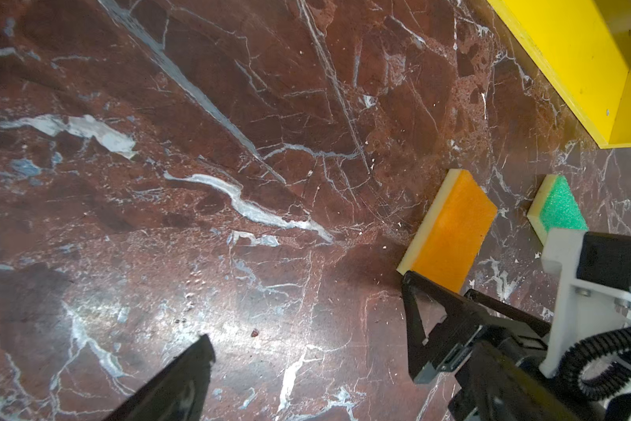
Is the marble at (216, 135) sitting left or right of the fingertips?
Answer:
left
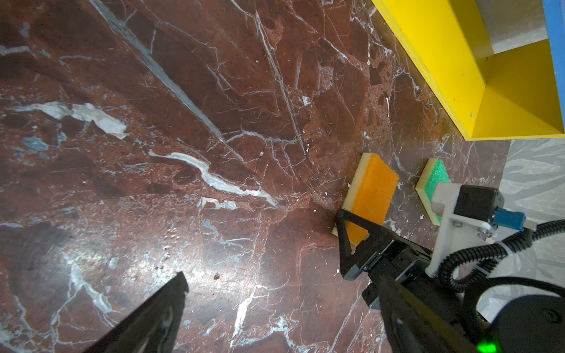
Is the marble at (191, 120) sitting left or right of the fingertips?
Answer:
left
